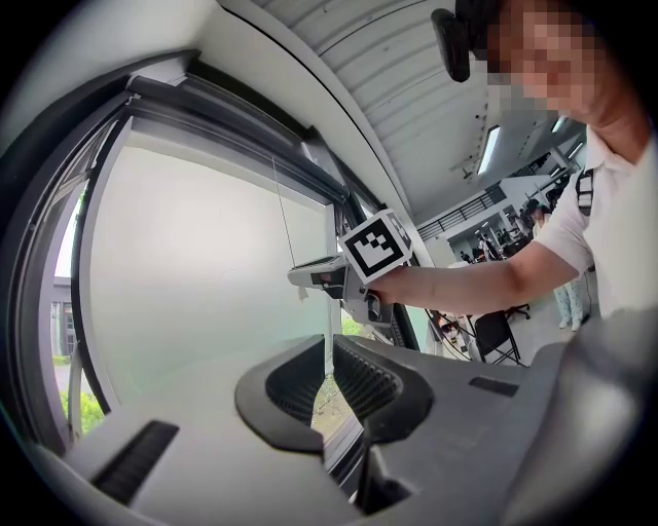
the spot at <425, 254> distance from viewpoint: 2.79 m
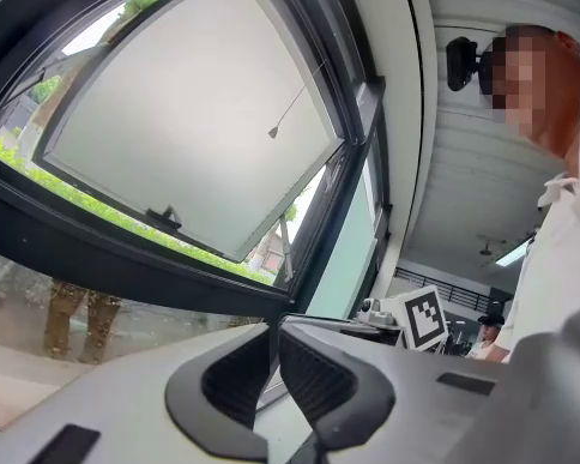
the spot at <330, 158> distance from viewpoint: 0.82 m
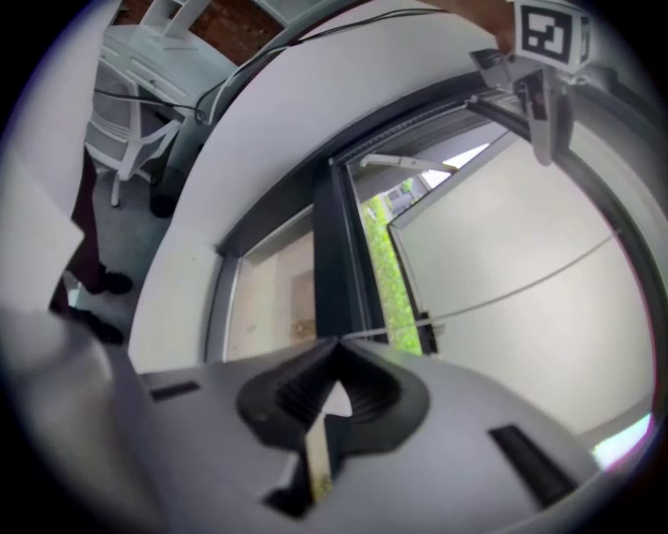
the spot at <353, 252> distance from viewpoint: 0.22 m
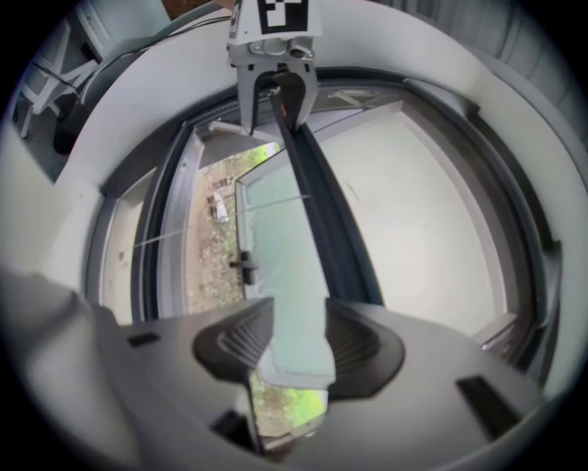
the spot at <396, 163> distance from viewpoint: 0.35 m
